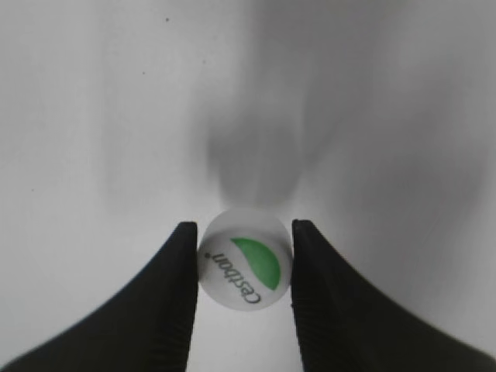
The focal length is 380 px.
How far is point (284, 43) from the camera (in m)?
0.131
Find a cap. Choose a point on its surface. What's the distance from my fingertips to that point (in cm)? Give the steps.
Where the fingertips would meet: pixel (246, 251), depth: about 12.1 cm
Cap: pixel (244, 267), depth: about 11.1 cm
Forward = object depth - fingertip depth = 11.1 - 12.1 = -1.0 cm
Right of the fingertips: about 0.0 cm
Down from the fingertips: about 0.2 cm
Distance = sqrt(forward^2 + right^2 + down^2) = sqrt((-1.0)^2 + 0.0^2 + 0.2^2) = 1.0 cm
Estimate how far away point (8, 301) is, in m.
0.173
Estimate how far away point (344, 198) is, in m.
0.149
